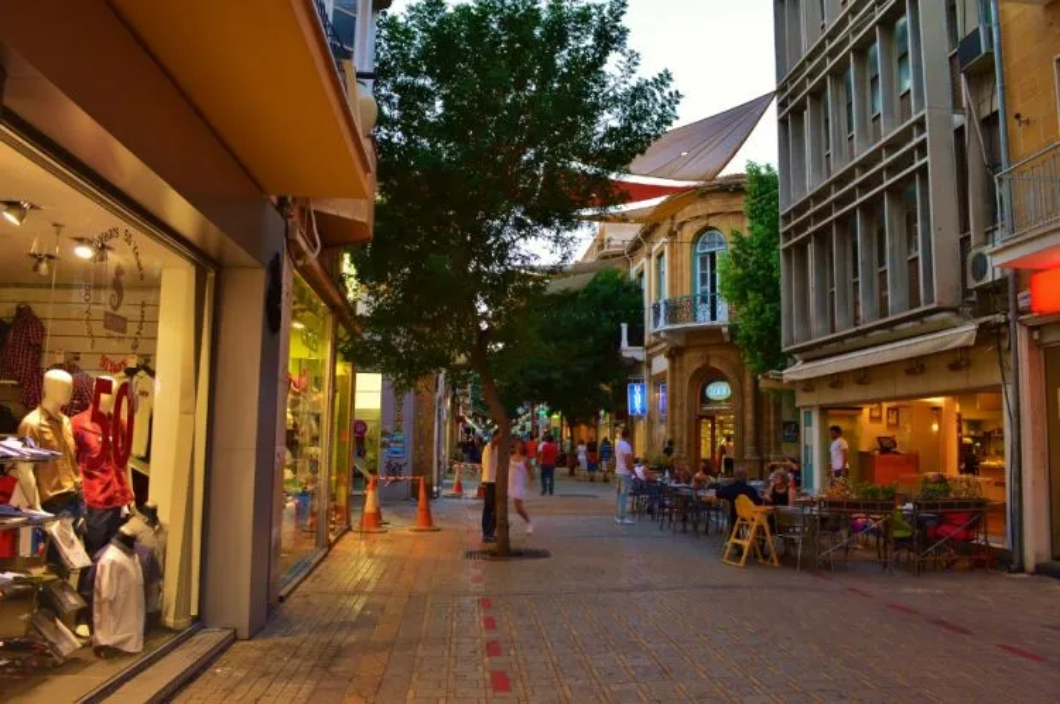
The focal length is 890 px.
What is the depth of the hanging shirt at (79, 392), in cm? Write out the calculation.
Edges: (70, 363), (72, 416)
True span ≈ 32.3 cm
Span in the image = √((72 - 70)² + (416 - 363)²) = 53 px
Depth = focal length · true span / span in the image = 890 · 32.3 / 53 = 542.4 cm
